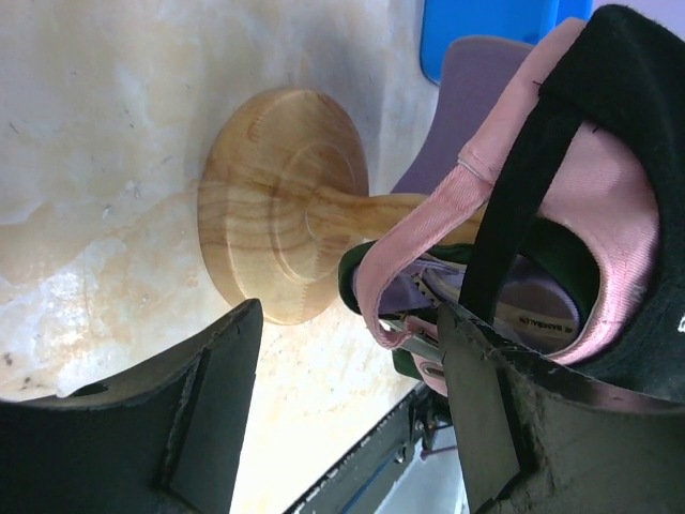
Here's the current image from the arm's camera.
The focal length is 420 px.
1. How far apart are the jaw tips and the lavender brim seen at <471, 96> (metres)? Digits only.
0.147
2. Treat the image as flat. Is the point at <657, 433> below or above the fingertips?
below
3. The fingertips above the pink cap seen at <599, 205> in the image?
no
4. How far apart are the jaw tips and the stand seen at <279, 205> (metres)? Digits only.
0.108
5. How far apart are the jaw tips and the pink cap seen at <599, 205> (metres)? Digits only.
0.090
